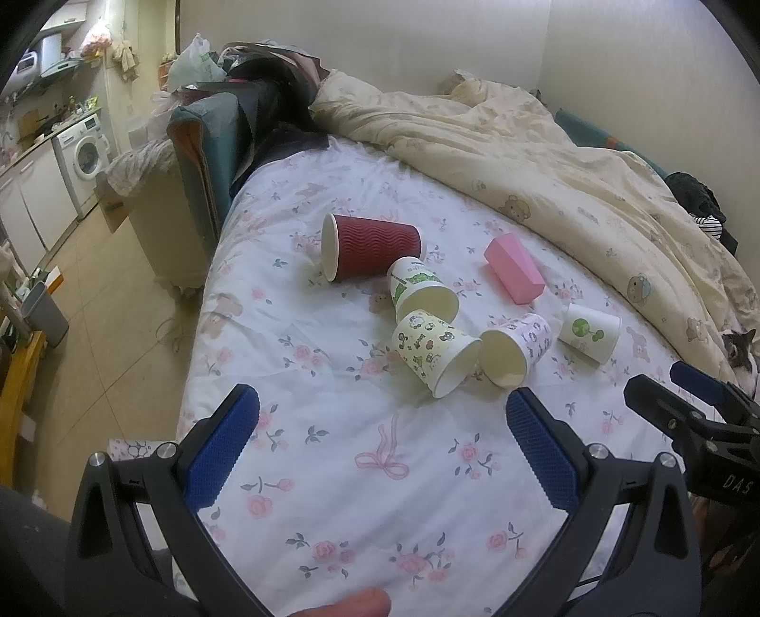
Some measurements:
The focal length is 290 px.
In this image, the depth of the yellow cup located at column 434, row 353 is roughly 254 millimeters.
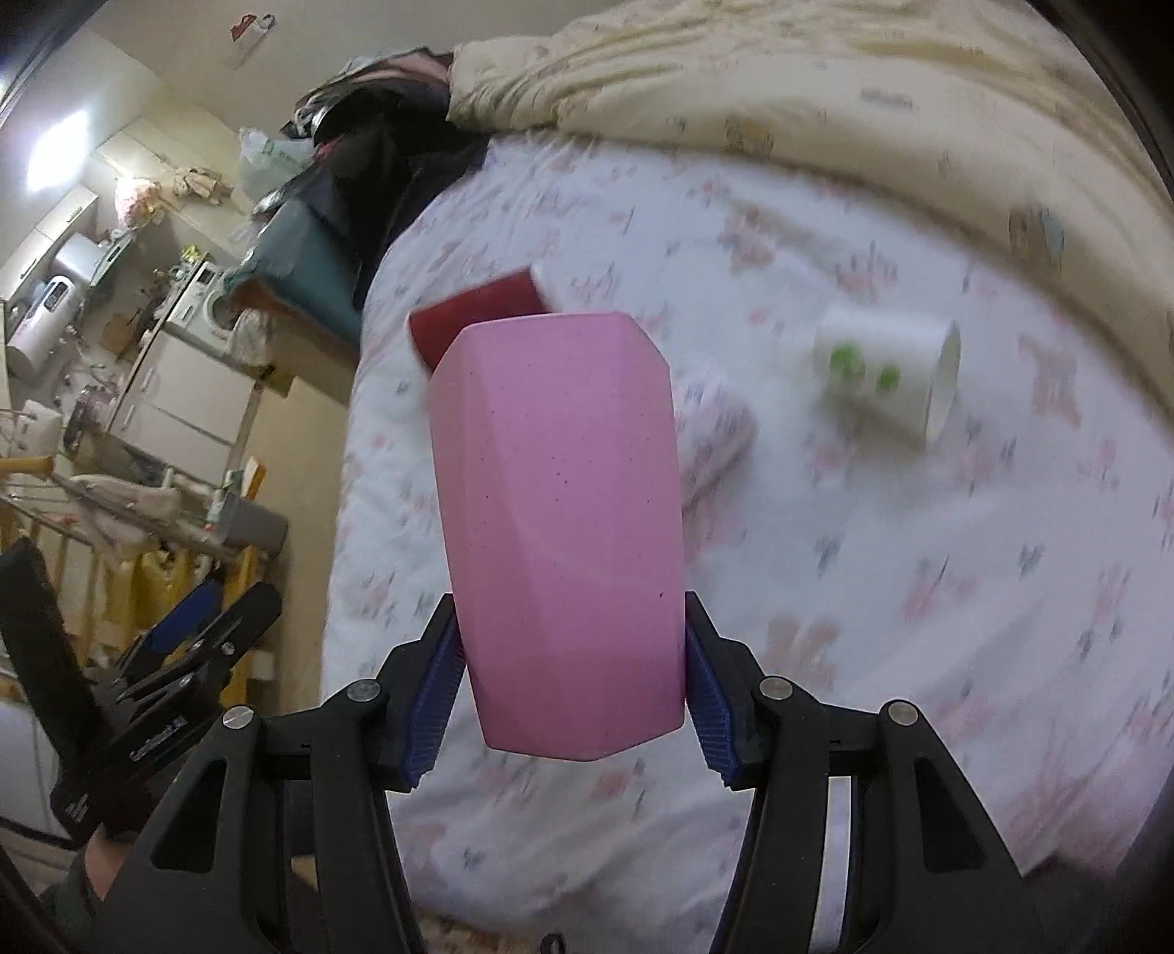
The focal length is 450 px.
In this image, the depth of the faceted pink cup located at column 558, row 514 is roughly 83 millimeters.
